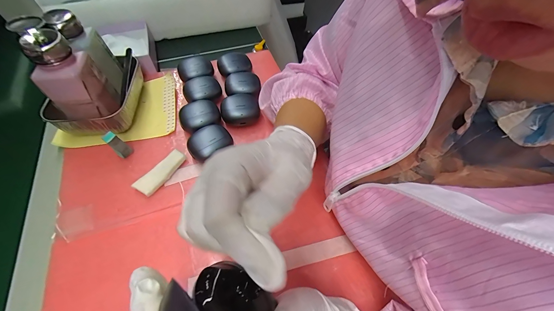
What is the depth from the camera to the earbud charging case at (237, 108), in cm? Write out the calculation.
Opposite edges: (220, 109), (260, 109)
Real size across the line of sight ≈ 6.1 cm
Size in the image = 260 - 220 = 40 px
Focal length ≈ 240 px
Depth = focal length × real size / size in the image = 240 × 6.1 / 40 = 36.6 cm
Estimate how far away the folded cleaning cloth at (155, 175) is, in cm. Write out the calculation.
Opposite edges: (139, 191), (184, 154)
Real size across the line of sight ≈ 7.6 cm
Size in the image = √((184 - 139)² + (191 - 154)²) = 58 px
Depth = focal length × real size / size in the image = 240 × 7.6 / 58 = 31.4 cm
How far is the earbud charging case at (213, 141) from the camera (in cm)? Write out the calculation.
Opposite edges: (189, 152), (226, 130)
Real size across the line of sight ≈ 6.0 cm
Size in the image = √((226 - 189)² + (152 - 130)²) = 43 px
Depth = focal length × real size / size in the image = 240 × 6.0 / 43 = 33.5 cm
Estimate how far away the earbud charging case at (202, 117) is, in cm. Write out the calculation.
Opposite edges: (179, 122), (218, 108)
Real size across the line of sight ≈ 6.0 cm
Size in the image = √((218 - 179)² + (122 - 108)²) = 41 px
Depth = focal length × real size / size in the image = 240 × 6.0 / 41 = 35.1 cm
